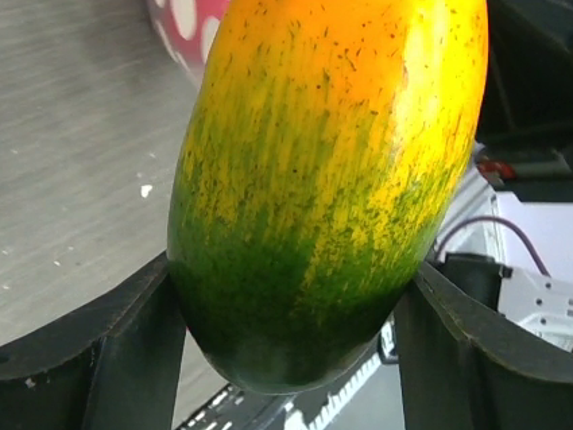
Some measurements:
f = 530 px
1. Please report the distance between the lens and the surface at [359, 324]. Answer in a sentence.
I'd estimate 10.9 cm.
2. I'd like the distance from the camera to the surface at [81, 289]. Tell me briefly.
37.2 cm, roughly.
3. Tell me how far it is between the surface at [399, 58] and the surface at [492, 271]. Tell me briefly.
Best guess: 49.9 cm.
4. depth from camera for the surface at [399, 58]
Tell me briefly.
Somewhere near 8.0 cm.
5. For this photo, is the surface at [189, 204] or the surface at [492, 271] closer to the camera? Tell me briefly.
The surface at [189, 204], by the look of it.
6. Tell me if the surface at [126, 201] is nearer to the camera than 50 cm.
yes
